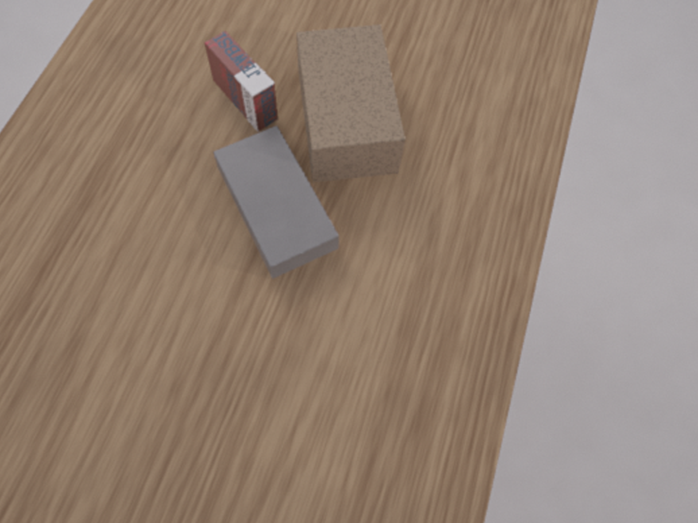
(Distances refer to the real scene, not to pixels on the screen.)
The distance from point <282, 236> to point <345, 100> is 5 in.
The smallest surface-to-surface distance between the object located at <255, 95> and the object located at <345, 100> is 1 in.
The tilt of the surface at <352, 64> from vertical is 90 deg.
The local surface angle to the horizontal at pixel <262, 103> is 90 deg.
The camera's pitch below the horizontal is 67 deg.
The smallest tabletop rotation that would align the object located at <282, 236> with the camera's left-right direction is 63 deg.
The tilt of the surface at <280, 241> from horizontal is 0 deg.
